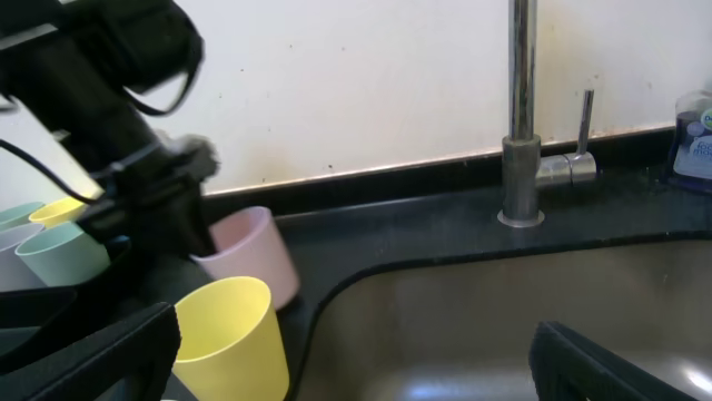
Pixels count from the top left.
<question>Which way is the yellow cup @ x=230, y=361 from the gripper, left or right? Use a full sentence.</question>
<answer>For alignment with the yellow cup @ x=230, y=361, the direction of travel is left.</answer>
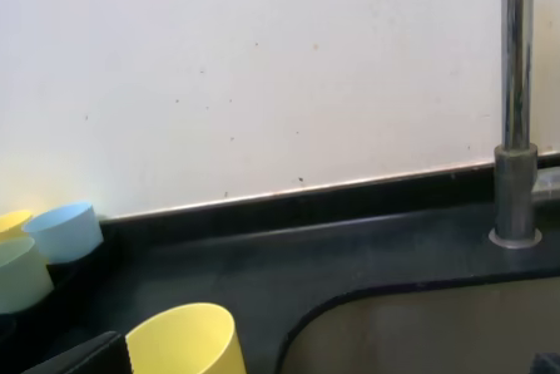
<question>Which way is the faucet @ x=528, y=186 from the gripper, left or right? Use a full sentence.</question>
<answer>For alignment with the faucet @ x=528, y=186, the direction of travel is right.</answer>
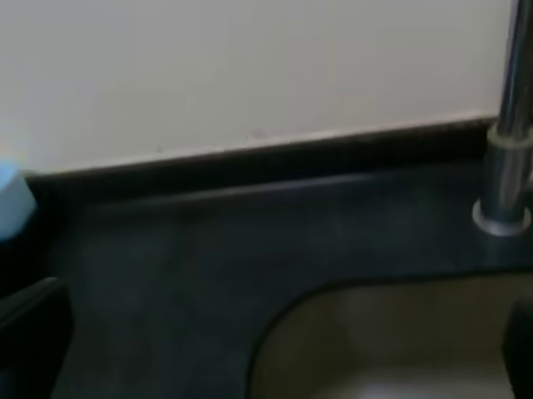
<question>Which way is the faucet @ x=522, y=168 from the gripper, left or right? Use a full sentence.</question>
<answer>For alignment with the faucet @ x=522, y=168, the direction of travel is right.</answer>
